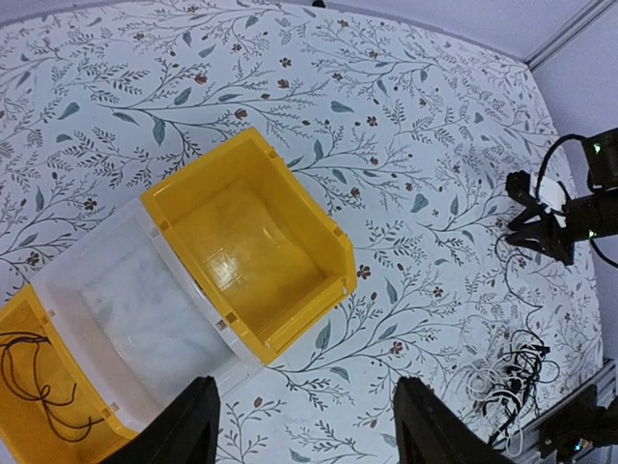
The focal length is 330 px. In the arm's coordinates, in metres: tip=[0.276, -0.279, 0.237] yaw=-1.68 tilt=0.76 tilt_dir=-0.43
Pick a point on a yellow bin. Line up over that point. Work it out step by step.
Yellow bin: at (263, 250)
Where the gripper would land: (249, 346)
Error right in the picture ≈ 0.019 m
Error up in the picture ≈ 0.091 m
Picture right, in the arm's axes = (cos(yaw), sin(yaw)) = (cos(-1.68), sin(-1.68)) = (-0.109, -0.994)
Picture up, in the arm's axes = (-sin(yaw), cos(yaw)) = (0.994, -0.109)
Move = error right × picture right + error up × picture up = 0.019 × (-0.109, -0.994) + 0.091 × (0.994, -0.109) = (0.088, -0.029) m
Target = tip + move = (0.276, -0.279) + (0.088, -0.029) = (0.364, -0.308) m
Distance to move = √(0.088² + (-0.029)²) = 0.093 m
Lined up already (within 0.02 m)? 0.093 ≥ 0.02, so no
